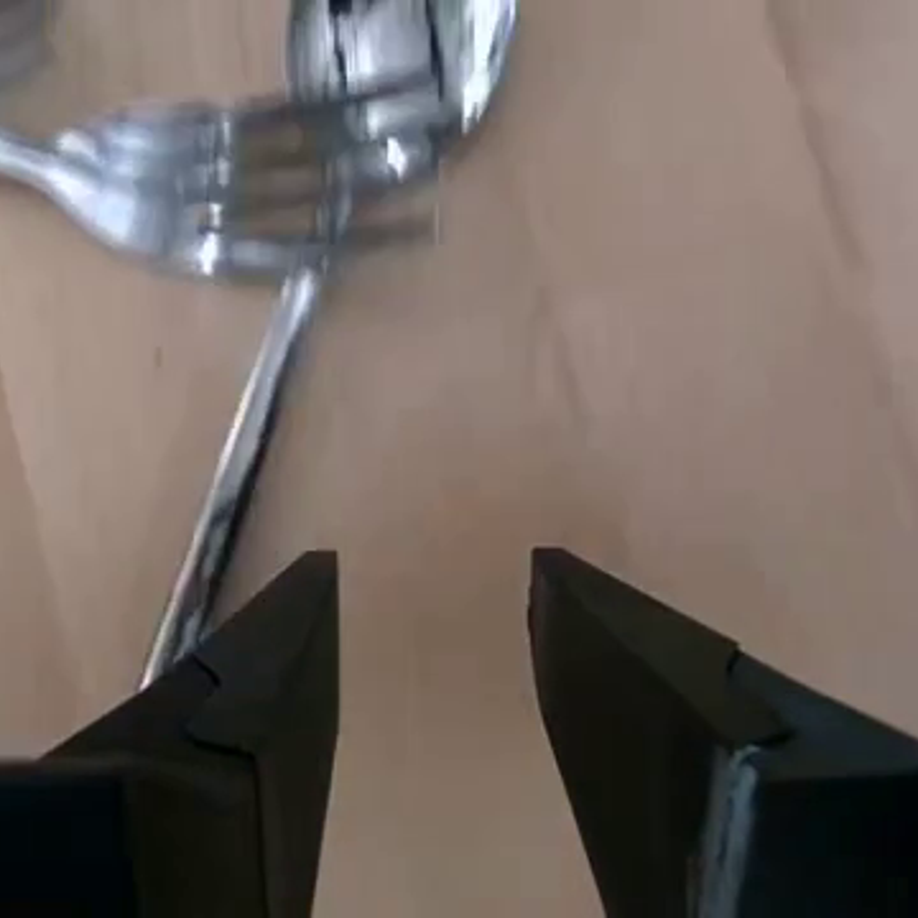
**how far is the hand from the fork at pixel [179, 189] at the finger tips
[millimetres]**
85 millimetres.

